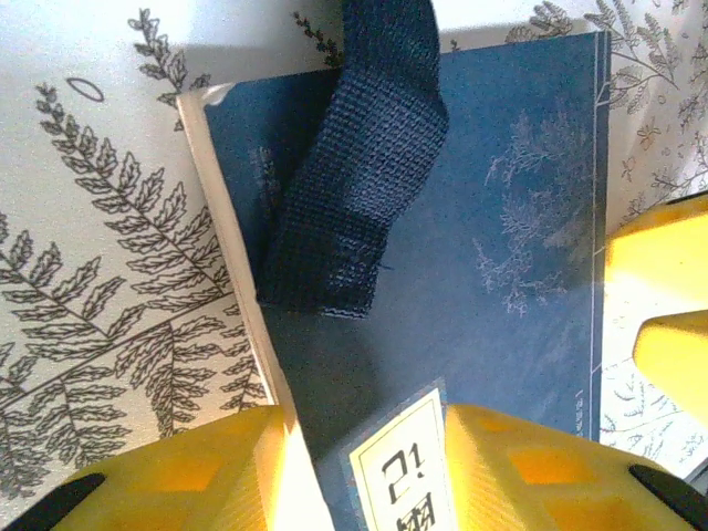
Prompt: Distance from camera: which is greater, pixel (250, 304) or pixel (643, 117)?
a. pixel (250, 304)
b. pixel (643, 117)
Response: b. pixel (643, 117)

Prompt: Distance of pixel (226, 474) from the lens?
a. 6.4 centimeters
b. 10.7 centimeters
Response: a. 6.4 centimeters

Prompt: What's the as-the-crow-flies distance from pixel (643, 117) to pixel (111, 262)?
a. 40.4 centimeters
b. 18.8 centimeters
Response: b. 18.8 centimeters

Prompt: What depth would a depth sensor at the camera report for pixel (362, 134)?
a. 7.0 centimeters
b. 1.8 centimeters
c. 14.1 centimeters
d. 3.5 centimeters
Response: a. 7.0 centimeters

Prompt: how far pixel (250, 304) from pixel (226, 474)
a. 2.9 centimeters
b. 6.2 centimeters
c. 0.6 centimeters
d. 1.4 centimeters
Response: a. 2.9 centimeters

